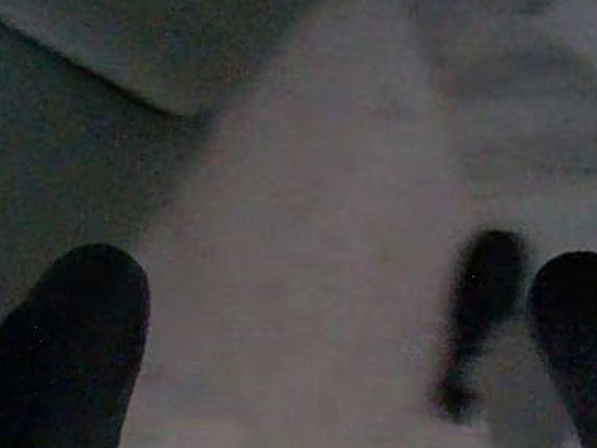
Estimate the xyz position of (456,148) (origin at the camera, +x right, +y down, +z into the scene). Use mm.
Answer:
(159, -76, 632)

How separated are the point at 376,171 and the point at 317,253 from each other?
0.10 meters

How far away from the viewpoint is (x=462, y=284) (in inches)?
24.24

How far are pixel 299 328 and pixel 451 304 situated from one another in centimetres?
15.8

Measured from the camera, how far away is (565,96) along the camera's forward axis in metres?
0.62

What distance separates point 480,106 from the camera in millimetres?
628

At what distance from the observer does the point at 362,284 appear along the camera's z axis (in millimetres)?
645

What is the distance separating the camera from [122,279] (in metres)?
0.10

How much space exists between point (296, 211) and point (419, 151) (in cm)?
14.0

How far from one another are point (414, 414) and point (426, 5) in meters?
0.42

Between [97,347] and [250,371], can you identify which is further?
[250,371]

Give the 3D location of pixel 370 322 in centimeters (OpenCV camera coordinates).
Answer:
(7.4, 10.2, 64.4)

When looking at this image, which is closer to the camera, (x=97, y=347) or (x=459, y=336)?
(x=97, y=347)

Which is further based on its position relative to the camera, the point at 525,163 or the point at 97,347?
the point at 525,163

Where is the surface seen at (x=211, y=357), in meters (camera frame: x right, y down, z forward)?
(-0.093, 0.143, 0.668)

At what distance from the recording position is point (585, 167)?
0.62 meters

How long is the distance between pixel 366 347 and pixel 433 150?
21.2cm

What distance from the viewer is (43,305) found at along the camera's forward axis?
0.08 meters

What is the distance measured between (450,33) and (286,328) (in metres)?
0.34

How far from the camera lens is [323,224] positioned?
64.9cm

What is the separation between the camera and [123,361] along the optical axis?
0.09 metres
